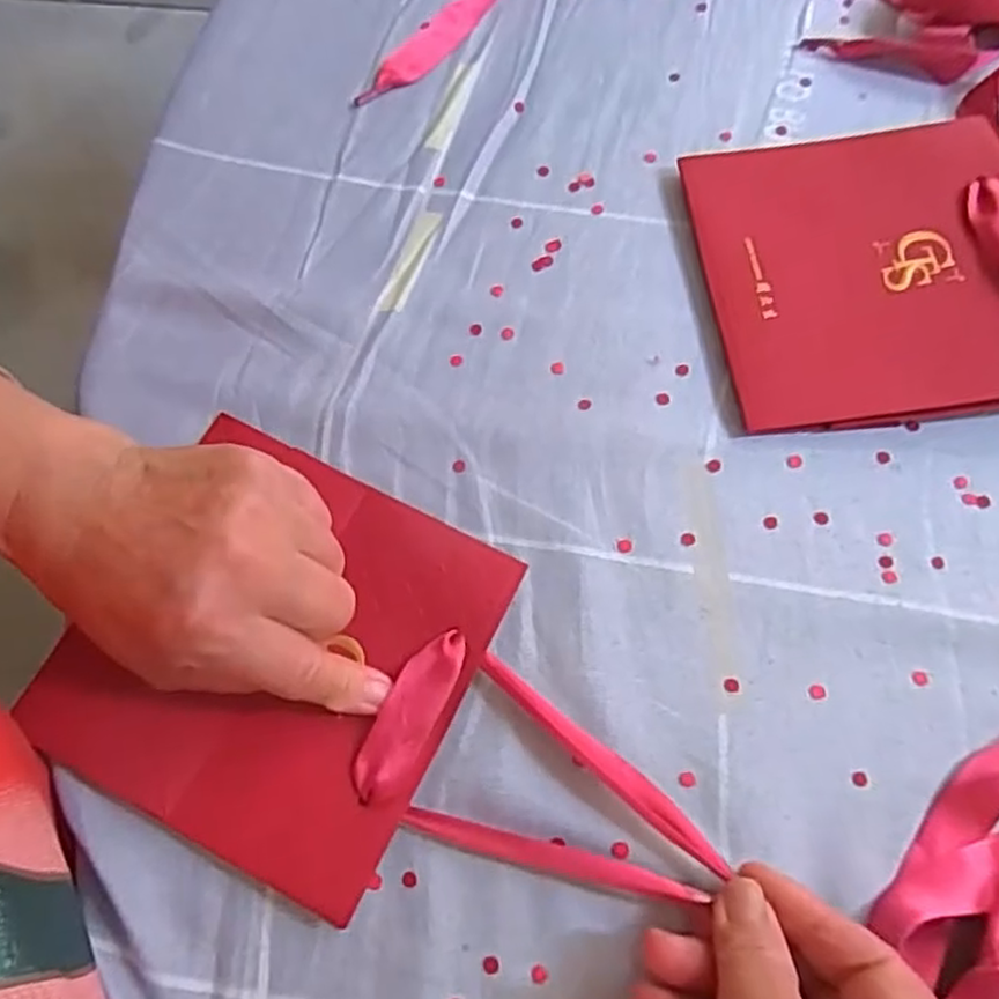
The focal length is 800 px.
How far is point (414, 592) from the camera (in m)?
0.28
